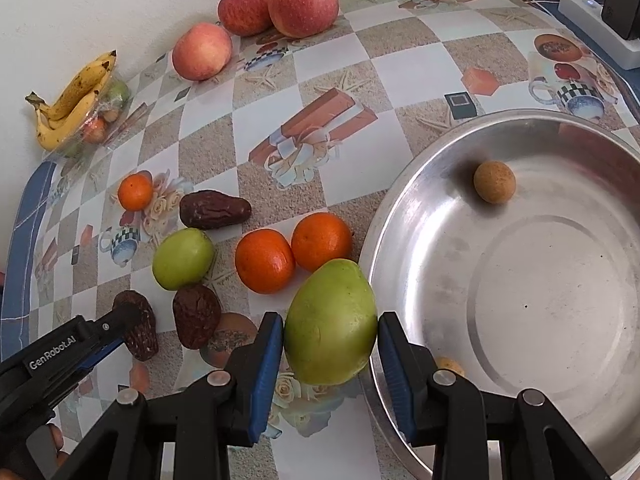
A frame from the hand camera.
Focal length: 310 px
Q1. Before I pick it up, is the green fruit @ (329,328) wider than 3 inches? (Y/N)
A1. N

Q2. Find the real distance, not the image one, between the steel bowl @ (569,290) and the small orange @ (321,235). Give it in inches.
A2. 6.1 inches

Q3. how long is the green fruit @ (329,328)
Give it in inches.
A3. 2.0 inches

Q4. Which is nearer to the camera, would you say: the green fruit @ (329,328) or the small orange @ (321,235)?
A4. the green fruit

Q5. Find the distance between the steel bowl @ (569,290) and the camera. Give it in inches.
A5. 5.6 inches

